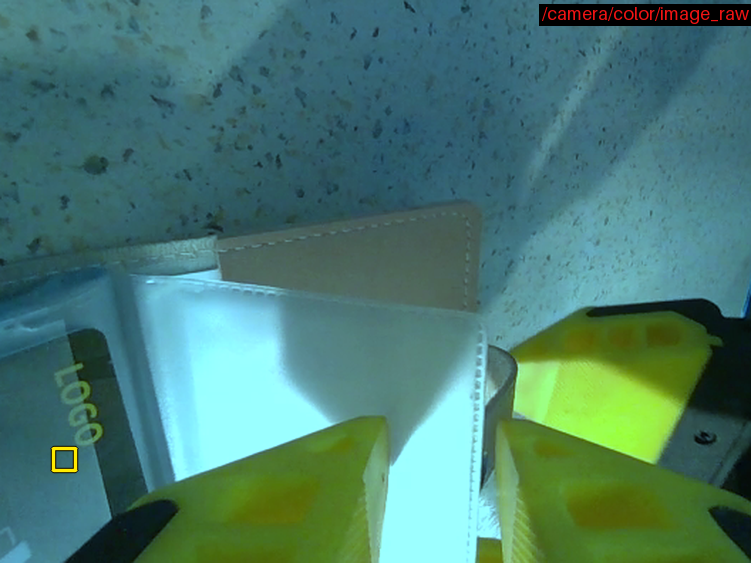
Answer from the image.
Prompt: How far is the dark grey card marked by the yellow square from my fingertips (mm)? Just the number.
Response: 61

